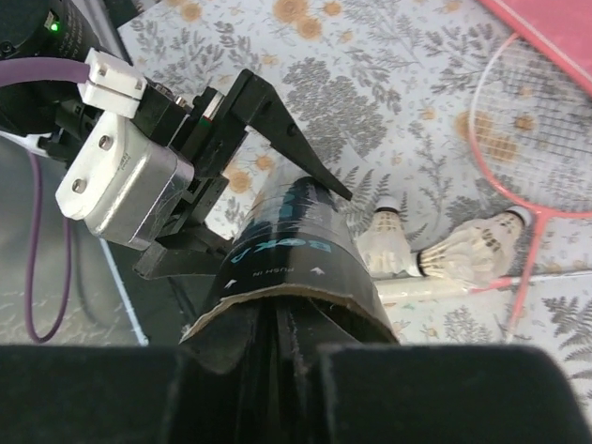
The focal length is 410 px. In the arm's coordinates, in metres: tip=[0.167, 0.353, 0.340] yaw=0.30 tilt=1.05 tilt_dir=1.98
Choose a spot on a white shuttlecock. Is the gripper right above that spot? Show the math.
White shuttlecock: pixel (469, 260)
Spot straight below the gripper: (333, 286)
Error right in the picture ~ 0.138 m
Error up in the picture ~ 0.023 m
Picture right, in the arm's axes = (cos(yaw), sin(yaw)) = (cos(0.30), sin(0.30)) = (0.955, 0.296)
Picture up, in the arm's axes = (-sin(yaw), cos(yaw)) = (-0.296, 0.955)
Move = error right * picture right + error up * picture up = 0.138 * (0.955, 0.296) + 0.023 * (-0.296, 0.955) = (0.125, 0.063) m
Target = tip + move = (0.167, 0.353) + (0.125, 0.063) = (0.292, 0.416) m
Distance to move = sqrt(0.125**2 + 0.063**2) = 0.140 m
Lined up (within 0.02 m)? 0.140 >= 0.02, so no
